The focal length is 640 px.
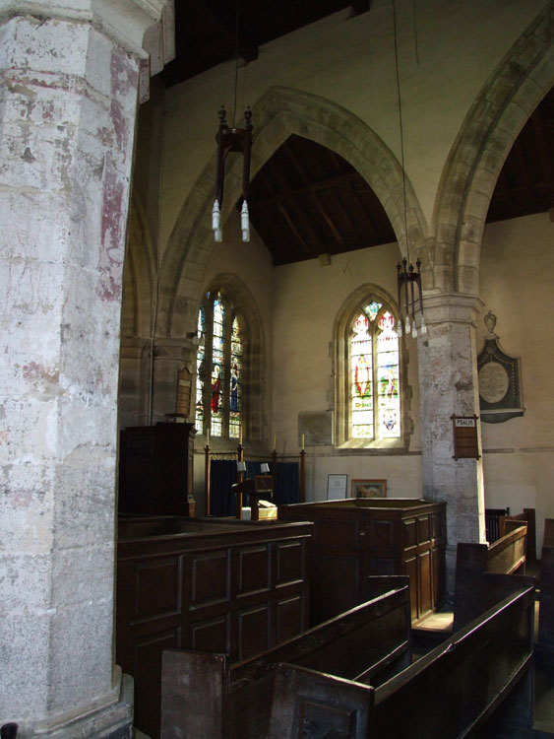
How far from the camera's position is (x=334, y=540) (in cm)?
598

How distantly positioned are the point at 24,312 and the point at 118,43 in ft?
3.63

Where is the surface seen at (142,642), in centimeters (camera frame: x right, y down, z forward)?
(-67, 135, 318)

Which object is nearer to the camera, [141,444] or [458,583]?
[458,583]

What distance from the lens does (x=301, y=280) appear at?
507 inches

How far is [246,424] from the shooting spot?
40.7ft

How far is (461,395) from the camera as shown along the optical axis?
689 centimetres

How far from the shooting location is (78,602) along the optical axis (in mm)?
2037

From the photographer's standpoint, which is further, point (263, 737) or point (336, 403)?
point (336, 403)

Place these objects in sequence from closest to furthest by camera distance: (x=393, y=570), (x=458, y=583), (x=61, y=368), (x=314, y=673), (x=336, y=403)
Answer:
(x=314, y=673)
(x=61, y=368)
(x=458, y=583)
(x=393, y=570)
(x=336, y=403)

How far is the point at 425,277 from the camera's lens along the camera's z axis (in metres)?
7.23

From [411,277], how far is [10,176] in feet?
17.6

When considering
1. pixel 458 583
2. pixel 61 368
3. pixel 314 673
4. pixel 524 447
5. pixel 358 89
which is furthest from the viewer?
pixel 524 447

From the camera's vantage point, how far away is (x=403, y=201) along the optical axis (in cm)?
755

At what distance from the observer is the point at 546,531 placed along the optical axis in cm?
672

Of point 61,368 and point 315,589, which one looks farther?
point 315,589

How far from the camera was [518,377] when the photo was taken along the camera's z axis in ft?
33.5

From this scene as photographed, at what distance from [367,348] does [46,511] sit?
10.4 meters

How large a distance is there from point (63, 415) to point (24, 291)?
0.43 meters

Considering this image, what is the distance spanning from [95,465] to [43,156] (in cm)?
106

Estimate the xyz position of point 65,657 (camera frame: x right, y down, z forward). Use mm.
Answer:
(-650, 884, 1970)

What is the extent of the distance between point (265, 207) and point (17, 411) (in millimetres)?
10730

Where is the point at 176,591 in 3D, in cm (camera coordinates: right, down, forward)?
(-54, 119, 343)
